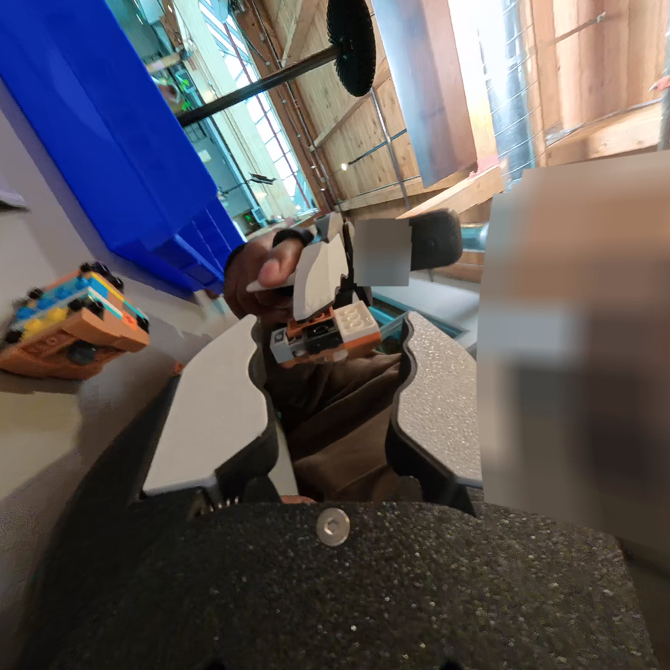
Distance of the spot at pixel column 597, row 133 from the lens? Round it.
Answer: 65 inches.
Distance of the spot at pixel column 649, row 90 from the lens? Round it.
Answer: 65 inches.
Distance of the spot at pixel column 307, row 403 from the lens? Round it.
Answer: 17 inches.
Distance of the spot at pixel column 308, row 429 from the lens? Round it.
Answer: 16 inches.
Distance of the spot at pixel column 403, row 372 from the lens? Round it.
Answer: 4 inches.
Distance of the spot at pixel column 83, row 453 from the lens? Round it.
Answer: 4 inches.
